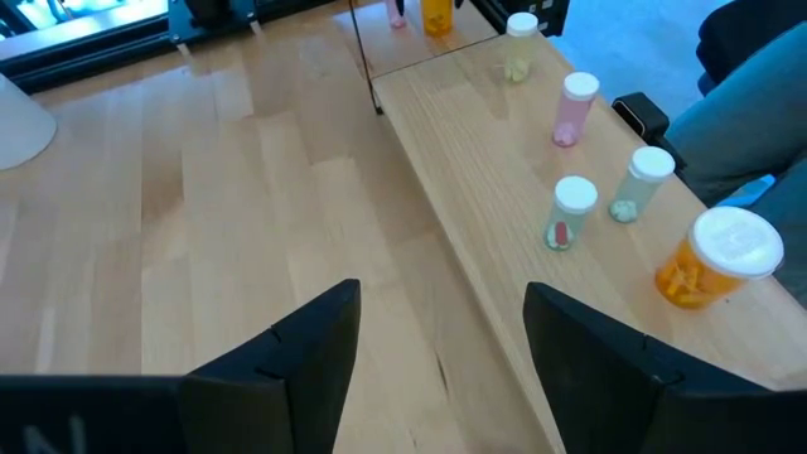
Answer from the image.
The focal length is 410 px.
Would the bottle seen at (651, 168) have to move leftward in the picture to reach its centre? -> yes
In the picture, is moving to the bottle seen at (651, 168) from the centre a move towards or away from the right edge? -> towards
